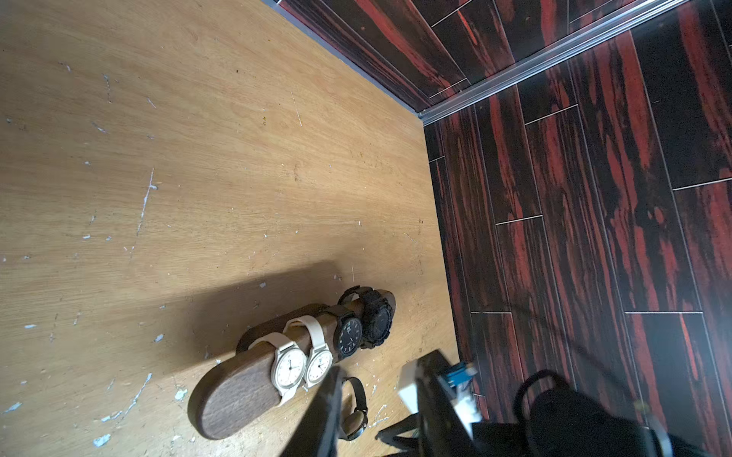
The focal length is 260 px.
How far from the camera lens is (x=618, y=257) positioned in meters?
0.561

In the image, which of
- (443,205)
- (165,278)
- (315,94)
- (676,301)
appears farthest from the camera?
(443,205)

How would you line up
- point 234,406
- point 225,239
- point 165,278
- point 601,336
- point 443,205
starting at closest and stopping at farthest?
point 234,406, point 165,278, point 225,239, point 601,336, point 443,205

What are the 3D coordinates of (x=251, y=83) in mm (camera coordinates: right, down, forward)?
(-166, -187, 345)

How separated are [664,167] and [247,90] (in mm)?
782

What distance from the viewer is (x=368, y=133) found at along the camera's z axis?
551mm

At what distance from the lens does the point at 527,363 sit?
0.662 metres

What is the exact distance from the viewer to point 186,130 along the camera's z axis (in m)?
0.273

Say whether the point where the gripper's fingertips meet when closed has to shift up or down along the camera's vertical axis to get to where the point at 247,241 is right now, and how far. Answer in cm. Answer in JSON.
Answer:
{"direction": "up", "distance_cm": 3.9}

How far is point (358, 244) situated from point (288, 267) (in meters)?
0.153

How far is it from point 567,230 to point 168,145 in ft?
2.496

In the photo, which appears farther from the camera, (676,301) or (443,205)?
(443,205)

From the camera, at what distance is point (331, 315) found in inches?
11.24

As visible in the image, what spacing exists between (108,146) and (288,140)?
0.195m

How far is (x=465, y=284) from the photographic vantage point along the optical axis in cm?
75.1

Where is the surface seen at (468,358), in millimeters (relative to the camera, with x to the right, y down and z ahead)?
(272, 347, 748)

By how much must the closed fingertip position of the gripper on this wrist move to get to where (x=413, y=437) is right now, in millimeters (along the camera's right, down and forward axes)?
(44, 172, 200)

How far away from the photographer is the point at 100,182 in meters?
0.215

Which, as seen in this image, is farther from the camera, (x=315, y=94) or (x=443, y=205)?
(x=443, y=205)

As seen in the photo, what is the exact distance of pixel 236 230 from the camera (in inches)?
11.70

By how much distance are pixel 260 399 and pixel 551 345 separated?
689 millimetres

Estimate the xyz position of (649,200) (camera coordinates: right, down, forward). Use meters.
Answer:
(0.572, -0.062, 0.534)

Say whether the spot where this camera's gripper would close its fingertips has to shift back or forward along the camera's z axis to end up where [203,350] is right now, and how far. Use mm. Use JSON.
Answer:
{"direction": "forward", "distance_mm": 158}

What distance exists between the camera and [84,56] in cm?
22.0

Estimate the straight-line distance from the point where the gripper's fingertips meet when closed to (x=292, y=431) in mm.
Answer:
38

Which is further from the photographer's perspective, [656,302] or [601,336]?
[601,336]

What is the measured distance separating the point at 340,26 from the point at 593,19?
0.558 meters
